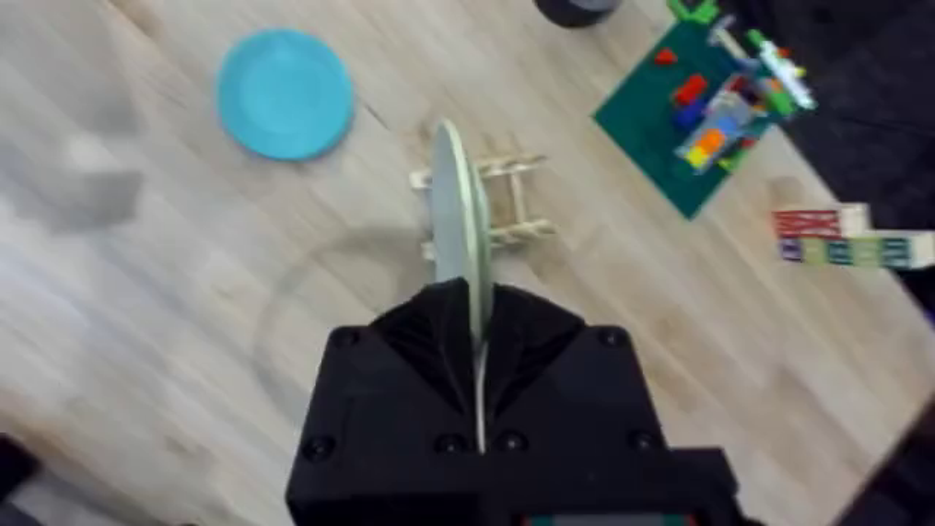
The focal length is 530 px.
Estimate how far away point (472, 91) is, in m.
0.518
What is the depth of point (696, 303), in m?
0.594
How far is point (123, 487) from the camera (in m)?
0.464
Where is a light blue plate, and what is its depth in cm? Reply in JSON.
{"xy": [284, 82], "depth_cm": 47.3}
